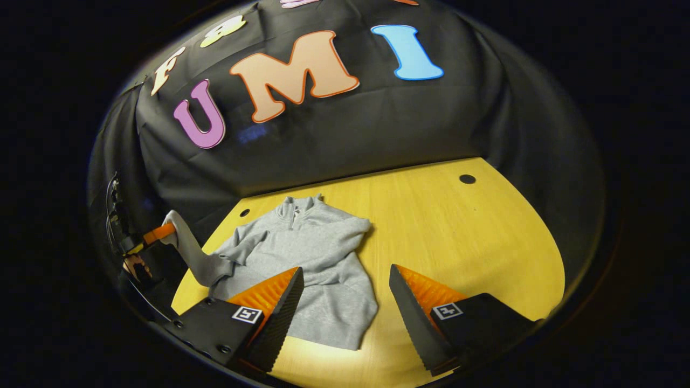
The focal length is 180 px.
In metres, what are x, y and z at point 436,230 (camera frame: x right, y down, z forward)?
(0.199, 0.080, 0.338)

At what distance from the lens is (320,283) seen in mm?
287

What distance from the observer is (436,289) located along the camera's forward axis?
0.300 ft

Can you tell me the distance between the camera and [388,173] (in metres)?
0.609

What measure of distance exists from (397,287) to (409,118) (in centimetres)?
53.7

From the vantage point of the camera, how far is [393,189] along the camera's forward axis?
0.516m

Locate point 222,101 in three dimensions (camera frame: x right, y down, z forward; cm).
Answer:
(-44.9, -40.3, 41.0)

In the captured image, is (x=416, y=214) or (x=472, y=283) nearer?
(x=472, y=283)

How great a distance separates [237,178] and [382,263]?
712 mm

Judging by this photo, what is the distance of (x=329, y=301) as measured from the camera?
0.255 m

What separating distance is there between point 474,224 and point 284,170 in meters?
0.655

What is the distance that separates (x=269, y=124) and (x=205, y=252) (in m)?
0.619

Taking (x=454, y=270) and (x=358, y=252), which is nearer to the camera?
(x=454, y=270)

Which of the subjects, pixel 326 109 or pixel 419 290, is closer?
pixel 419 290

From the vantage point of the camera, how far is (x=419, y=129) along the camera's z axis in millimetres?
489

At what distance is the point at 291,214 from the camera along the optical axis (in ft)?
1.760

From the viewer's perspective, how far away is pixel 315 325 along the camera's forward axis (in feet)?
0.723

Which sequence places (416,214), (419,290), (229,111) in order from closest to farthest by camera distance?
(419,290) → (416,214) → (229,111)

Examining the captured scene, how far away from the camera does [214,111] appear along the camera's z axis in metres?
0.419

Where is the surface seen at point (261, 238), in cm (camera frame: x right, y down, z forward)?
(-26.0, 14.1, 47.5)

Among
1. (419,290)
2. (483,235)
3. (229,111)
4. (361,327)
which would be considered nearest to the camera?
(419,290)

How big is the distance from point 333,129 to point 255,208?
49.1 cm

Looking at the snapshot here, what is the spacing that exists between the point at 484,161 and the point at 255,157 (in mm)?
886
